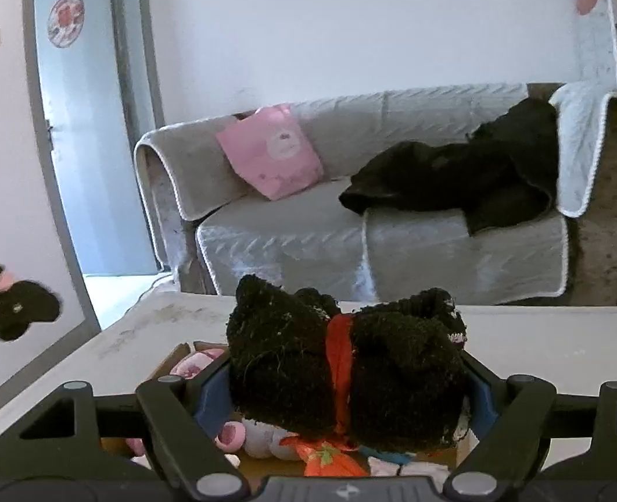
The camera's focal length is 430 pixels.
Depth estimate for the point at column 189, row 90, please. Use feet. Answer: ~6.6 feet.
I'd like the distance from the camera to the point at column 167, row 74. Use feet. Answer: ~6.7 feet.
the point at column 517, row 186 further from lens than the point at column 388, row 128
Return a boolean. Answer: False
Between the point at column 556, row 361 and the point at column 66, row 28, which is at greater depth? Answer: The point at column 66, row 28.
